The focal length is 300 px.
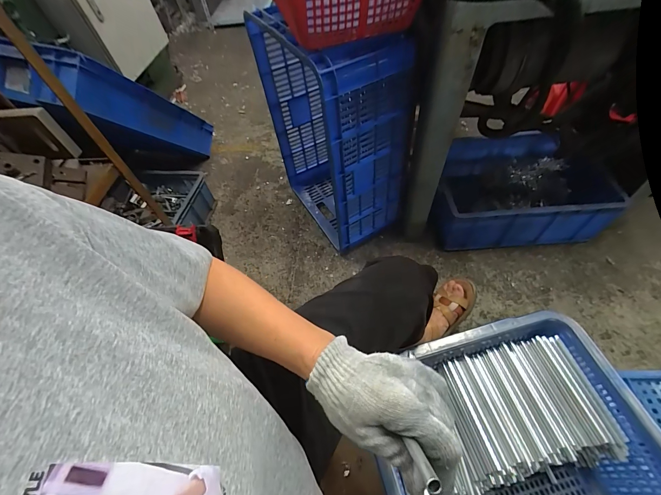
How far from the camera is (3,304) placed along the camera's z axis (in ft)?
0.482

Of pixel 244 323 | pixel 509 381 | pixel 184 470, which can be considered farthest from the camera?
pixel 509 381

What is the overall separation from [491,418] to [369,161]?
59.6cm

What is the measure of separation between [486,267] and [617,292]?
0.353 metres

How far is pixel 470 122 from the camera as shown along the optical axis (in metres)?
1.391

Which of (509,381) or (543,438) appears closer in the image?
(543,438)

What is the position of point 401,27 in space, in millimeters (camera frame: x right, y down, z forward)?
(132, -412, 570)

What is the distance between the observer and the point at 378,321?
40.3 cm

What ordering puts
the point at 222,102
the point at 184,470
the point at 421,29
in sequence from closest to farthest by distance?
the point at 184,470, the point at 421,29, the point at 222,102

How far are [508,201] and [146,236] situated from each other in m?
1.149

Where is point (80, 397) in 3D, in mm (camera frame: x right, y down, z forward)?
(-126, 76, 154)

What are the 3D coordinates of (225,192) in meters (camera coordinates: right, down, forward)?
(-0.450, -0.238, 1.310)

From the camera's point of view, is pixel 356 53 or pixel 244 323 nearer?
pixel 244 323

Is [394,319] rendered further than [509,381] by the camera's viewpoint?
No

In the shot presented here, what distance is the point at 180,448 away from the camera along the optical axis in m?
0.184

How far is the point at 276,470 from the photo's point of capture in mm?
263

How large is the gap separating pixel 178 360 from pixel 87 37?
1.480m

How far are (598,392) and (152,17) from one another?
1.965 meters

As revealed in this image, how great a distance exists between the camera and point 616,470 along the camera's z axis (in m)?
0.431

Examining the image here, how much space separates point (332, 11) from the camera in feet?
1.645

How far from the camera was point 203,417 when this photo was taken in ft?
0.666

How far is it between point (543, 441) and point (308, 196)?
1.002m

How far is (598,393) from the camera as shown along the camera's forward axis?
1.438ft
